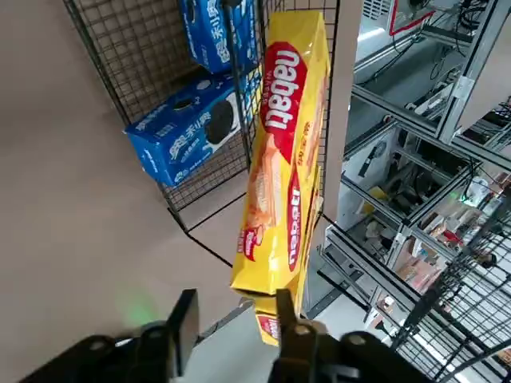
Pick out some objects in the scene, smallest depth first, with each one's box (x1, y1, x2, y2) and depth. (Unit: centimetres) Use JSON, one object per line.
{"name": "yellow nabati wafer package", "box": [231, 10, 330, 297], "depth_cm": 20.3}
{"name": "yellow nabati wafer package", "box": [253, 168, 323, 345], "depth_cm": 26.2}
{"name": "blue oreo cookie box", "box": [125, 71, 260, 187], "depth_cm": 30.3}
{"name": "blue oreo cookie box", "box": [179, 0, 257, 73], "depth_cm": 30.6}
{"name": "black wire basket", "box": [64, 0, 340, 265], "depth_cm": 33.5}
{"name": "aluminum frame", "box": [435, 0, 510, 144], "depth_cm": 88.9}
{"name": "aluminum frame", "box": [352, 85, 511, 172], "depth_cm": 119.9}

